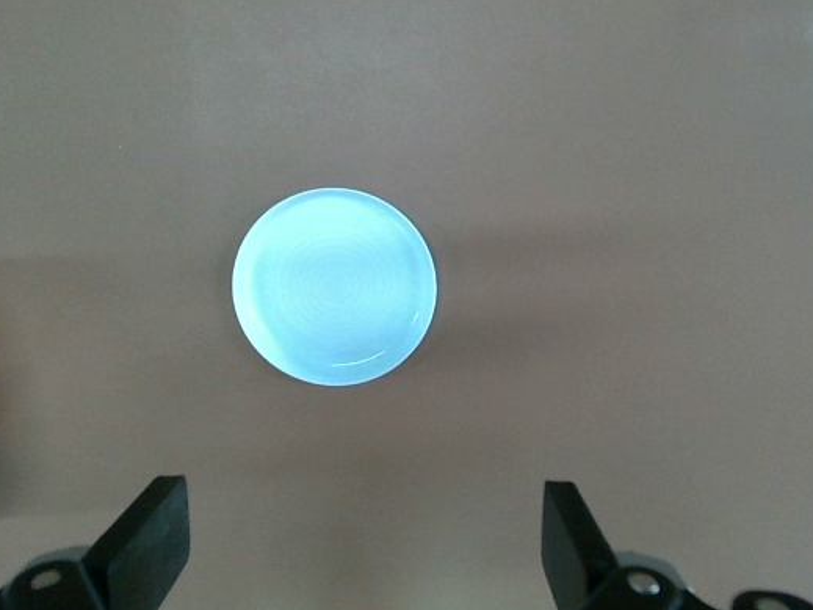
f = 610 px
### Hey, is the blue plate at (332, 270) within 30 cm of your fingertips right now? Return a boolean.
false

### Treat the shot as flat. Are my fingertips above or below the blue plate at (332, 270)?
below

